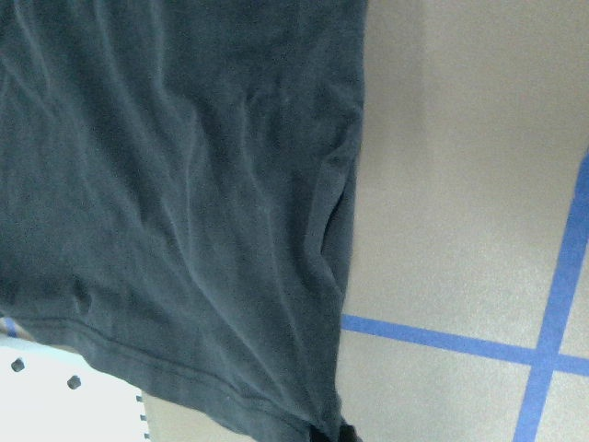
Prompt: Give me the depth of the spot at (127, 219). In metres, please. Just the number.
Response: 0.282

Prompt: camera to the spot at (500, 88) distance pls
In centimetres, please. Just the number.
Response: 18.9

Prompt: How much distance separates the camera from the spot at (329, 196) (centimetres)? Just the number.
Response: 22.6

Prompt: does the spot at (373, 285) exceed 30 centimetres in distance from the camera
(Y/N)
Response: N

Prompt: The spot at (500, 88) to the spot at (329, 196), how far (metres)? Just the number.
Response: 0.094

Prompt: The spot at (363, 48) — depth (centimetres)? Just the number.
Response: 20.5

